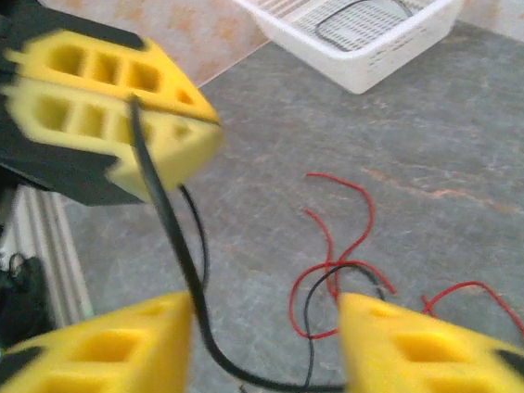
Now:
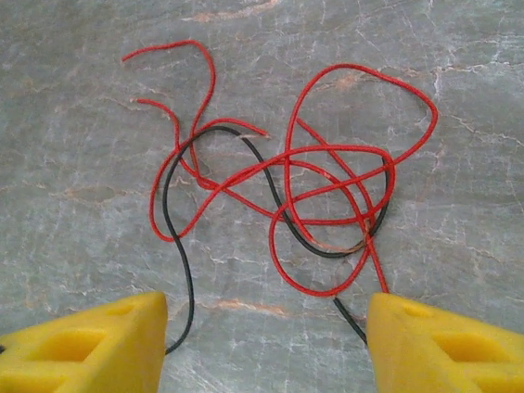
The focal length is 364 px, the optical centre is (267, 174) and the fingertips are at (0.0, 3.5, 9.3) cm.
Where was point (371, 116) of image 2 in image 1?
[480, 325]
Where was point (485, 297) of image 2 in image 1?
out of view
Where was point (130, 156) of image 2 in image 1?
[284, 248]
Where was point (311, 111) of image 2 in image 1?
[435, 295]
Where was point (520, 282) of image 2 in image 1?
out of view
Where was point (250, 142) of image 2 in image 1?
[382, 292]
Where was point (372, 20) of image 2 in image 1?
[507, 253]
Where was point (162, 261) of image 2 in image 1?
[282, 341]
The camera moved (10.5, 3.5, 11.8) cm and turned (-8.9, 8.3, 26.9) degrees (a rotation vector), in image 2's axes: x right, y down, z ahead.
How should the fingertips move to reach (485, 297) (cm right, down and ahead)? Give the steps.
In image 1: out of view, so can't triangulate
Depth ≈ 19.4 cm
Right of the camera ≈ 11.8 cm
Down from the camera ≈ 6.7 cm
From the fingertips = (right, down, depth) − fingertips = (11.8, 6.7, 19.4) − (0.0, 3.5, 9.3) = (11.8, 3.2, 10.1) cm
Between the fingers? no
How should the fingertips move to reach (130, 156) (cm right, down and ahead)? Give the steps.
In image 1: (284, 248)
Lens distortion: small
Corrected for the turn = (284, 248) rotated by (8.9, -8.3, -26.9) degrees = (251, 189)
Parallax in x = 251 − 130 = 121 px
Pixels from centre = 251 − 267 = -16 px
Depth = (focal length × move right − pixels from centre × move ahead) ÷ parallax = (364 × 10.5 − (-16) × 11.8) ÷ 121 = (3822 − (-188.8)) ÷ 121 = 4010.8 ÷ 121 = 33.1 cm
Right of the camera = (x − centre x) × depth ÷ focal length = (130 − 267) × 33.1 ÷ 364 = -12.5 cm
Down from the camera = (y − centre y) × depth ÷ focal length = (156 − 174) × 33.1 ÷ 364 = -1.6 cm
From the fingertips = (right, down, depth) − fingertips = (-12.5, -1.6, 33.1) − (0.0, 3.5, 9.3) = (-12.5, -5.1, 23.8) cm
Between the fingers? no
